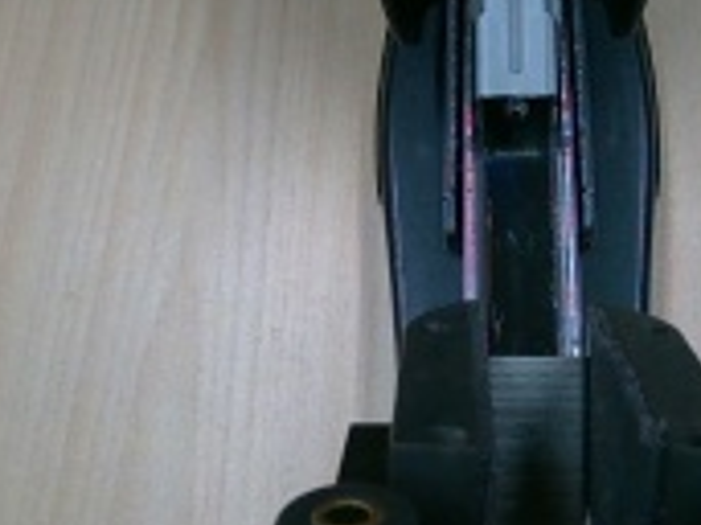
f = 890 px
Measured from the camera, the grey pusher located at (518, 18) is 13.9cm away.
The distance from the camera to the spot at (137, 170) comes out to 19.4cm.
The distance between the lens and the spot at (30, 178) is 19.8cm.
From the lens, the spot at (530, 440) is about 9.5cm away.
From the viewpoint of this photo, the black bar located at (534, 490) is 9.4cm away.
Taking depth into account, the spot at (465, 47) and the black bar located at (534, 490) are 7.6cm apart.
Seen from the camera, the spot at (465, 47) lies at a depth of 14.2cm.
